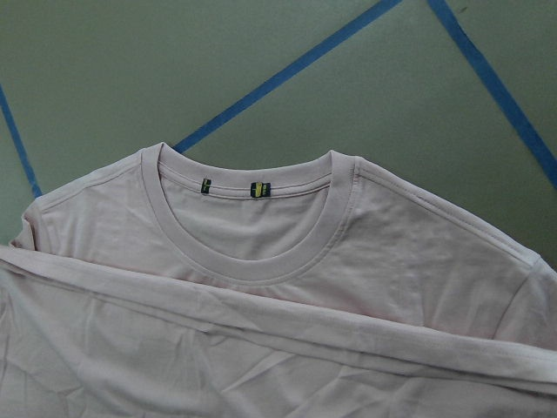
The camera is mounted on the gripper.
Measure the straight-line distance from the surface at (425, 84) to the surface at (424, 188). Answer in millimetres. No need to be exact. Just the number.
75
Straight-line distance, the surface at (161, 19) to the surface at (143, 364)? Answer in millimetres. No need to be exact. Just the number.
307
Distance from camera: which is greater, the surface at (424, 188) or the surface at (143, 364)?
surface at (143, 364)
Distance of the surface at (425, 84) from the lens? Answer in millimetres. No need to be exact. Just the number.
289
